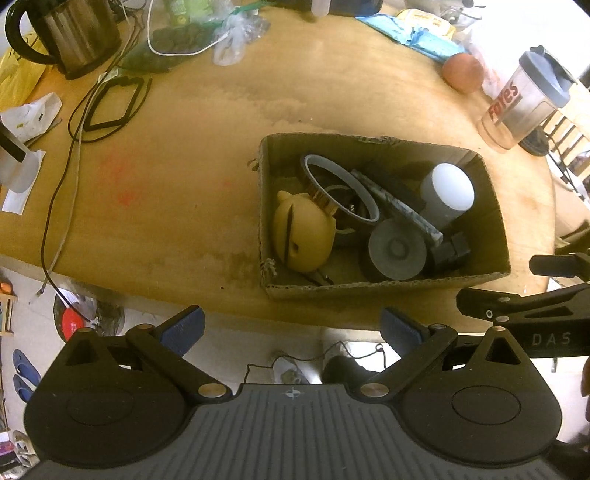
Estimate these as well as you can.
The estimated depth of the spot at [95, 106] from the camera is 32.0 cm.
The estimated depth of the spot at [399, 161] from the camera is 26.0 cm.
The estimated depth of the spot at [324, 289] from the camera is 19.5 cm.
